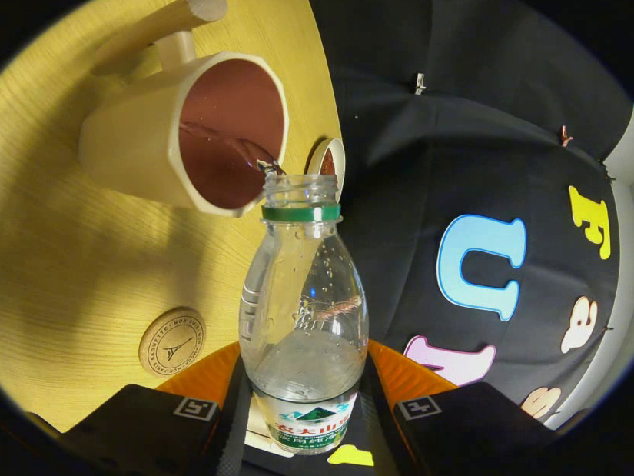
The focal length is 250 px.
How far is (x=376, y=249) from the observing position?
646mm

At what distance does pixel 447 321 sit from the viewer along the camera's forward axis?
0.54 meters

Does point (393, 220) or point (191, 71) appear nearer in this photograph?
point (191, 71)

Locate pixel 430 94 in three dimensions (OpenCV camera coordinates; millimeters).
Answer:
(441, -630, 743)

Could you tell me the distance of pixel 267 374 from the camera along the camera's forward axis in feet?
0.31

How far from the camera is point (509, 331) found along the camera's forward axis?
1.612 ft

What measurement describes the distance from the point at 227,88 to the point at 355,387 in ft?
0.57

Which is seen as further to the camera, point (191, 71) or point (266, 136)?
point (266, 136)

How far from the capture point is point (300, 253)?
95mm

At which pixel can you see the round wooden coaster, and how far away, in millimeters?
(172,341), 217 millimeters

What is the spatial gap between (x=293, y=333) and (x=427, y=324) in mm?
577

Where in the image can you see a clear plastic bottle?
(303, 314)

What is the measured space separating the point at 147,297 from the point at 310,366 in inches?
6.97

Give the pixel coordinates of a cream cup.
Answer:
[180,133]

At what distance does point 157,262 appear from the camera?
195 millimetres

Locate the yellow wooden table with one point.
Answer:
(42, 260)

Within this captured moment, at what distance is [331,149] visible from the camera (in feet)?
1.78

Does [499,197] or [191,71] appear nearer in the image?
[191,71]

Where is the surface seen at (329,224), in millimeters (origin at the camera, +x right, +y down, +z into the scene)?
(5, -6, 100)

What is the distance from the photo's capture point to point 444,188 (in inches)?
26.39

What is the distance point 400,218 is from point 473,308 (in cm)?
34.5
